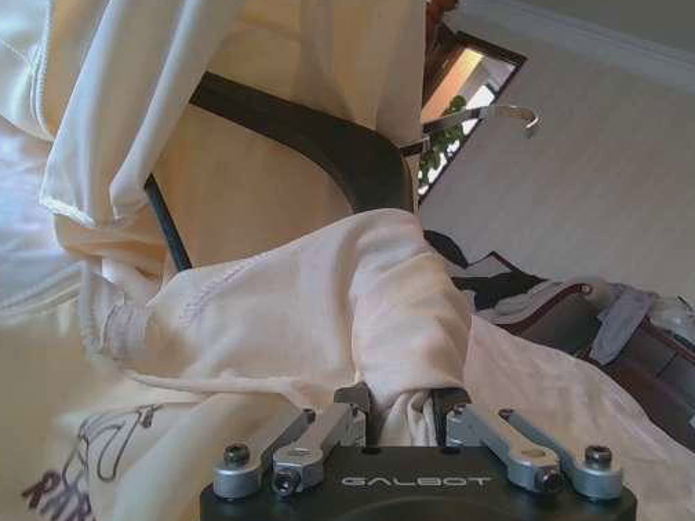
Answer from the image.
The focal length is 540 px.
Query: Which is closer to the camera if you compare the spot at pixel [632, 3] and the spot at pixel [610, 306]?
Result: the spot at pixel [610, 306]
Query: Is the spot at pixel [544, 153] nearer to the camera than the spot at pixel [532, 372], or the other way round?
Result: the spot at pixel [532, 372]
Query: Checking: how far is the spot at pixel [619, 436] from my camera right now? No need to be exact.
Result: 1.0m
